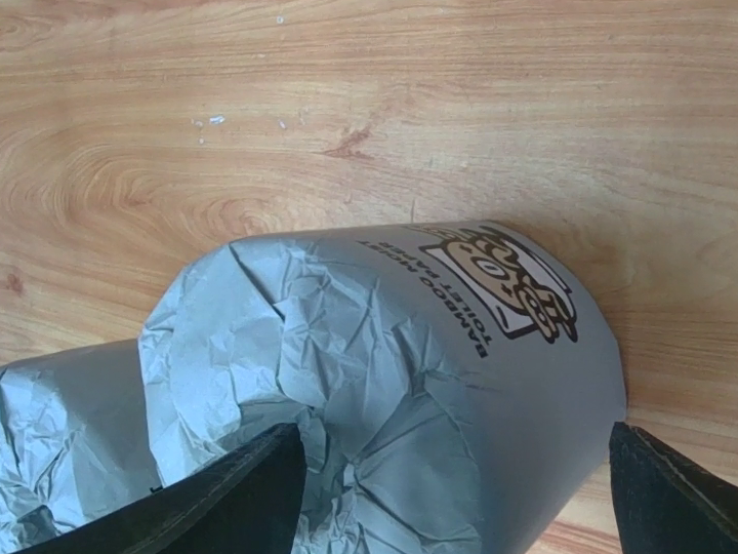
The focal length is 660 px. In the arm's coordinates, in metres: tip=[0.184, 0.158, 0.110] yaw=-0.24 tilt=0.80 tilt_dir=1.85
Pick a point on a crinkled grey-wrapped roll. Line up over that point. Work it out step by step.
Crinkled grey-wrapped roll: pixel (416, 338)
Spot straight below the gripper: (452, 433)
Error right in the picture ≈ -0.004 m
Error up in the picture ≈ 0.024 m
Picture right, in the arm's axes = (cos(yaw), sin(yaw)) = (cos(-0.24), sin(-0.24)) = (0.971, -0.238)
Picture up, in the arm's axes = (-sin(yaw), cos(yaw)) = (0.238, 0.971)
Move = error right · picture right + error up · picture up = -0.004 · (0.971, -0.238) + 0.024 · (0.238, 0.971) = (0.002, 0.024) m
New position = tip + move = (0.184, 0.158) + (0.002, 0.024) = (0.186, 0.182) m
Length of the move = √(0.002² + 0.024²) = 0.024 m
Lined up before the move (within 0.02 m)? 0.024 ≥ 0.02, so no
